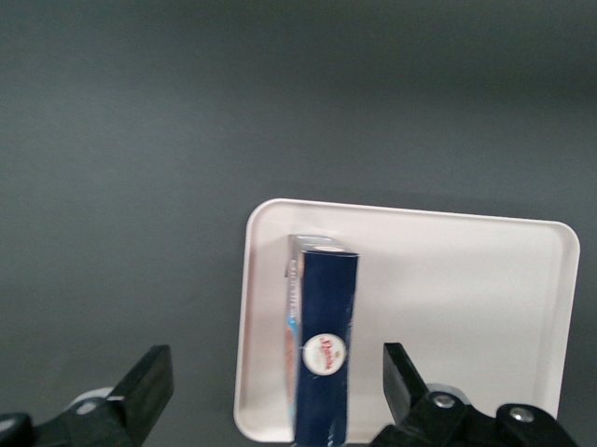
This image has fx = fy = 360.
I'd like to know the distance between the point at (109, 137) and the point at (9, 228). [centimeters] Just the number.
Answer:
13.2
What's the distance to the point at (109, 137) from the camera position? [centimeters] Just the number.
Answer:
35.9
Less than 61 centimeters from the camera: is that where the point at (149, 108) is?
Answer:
yes
